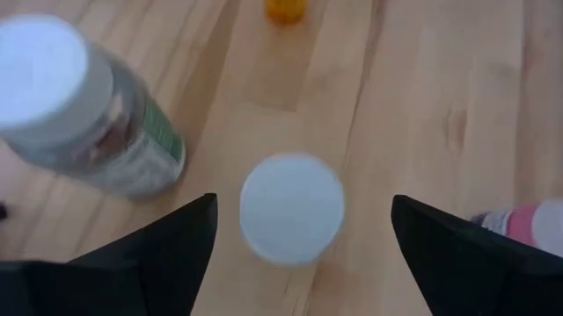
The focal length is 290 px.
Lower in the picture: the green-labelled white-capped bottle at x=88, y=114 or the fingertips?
the fingertips
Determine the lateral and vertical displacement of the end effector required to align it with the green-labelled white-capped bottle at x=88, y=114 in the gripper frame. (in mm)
left 88mm, up 34mm
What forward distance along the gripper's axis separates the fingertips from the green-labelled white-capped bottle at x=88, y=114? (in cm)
approximately 1.5cm
